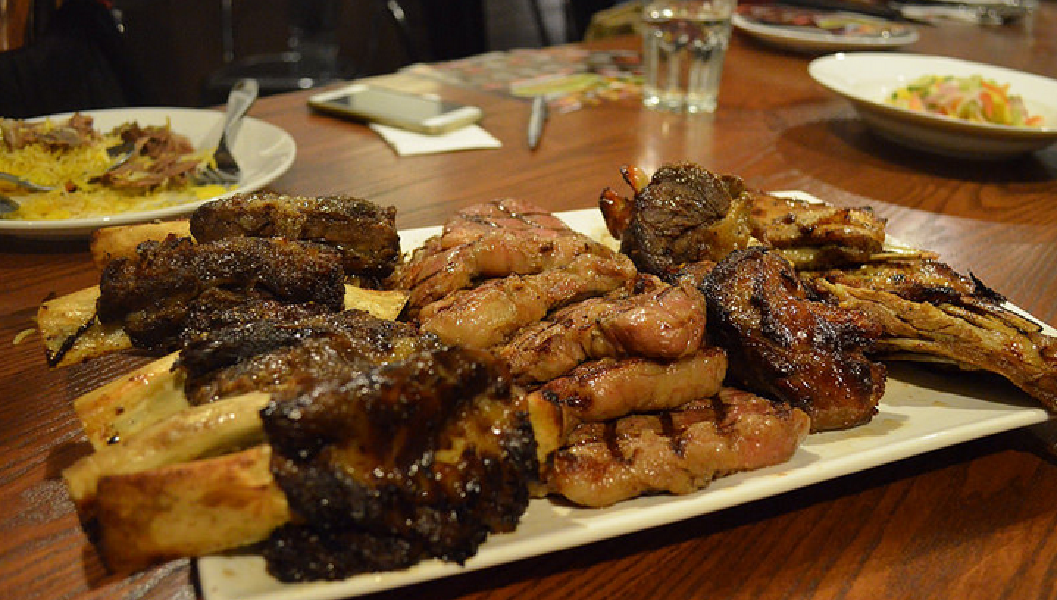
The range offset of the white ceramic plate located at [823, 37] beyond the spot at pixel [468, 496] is 683 mm.
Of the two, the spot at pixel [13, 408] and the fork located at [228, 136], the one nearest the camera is the spot at pixel [13, 408].
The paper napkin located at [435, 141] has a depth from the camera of 804 mm.
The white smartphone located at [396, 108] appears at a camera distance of 846 mm.
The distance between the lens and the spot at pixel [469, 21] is 1534 mm.
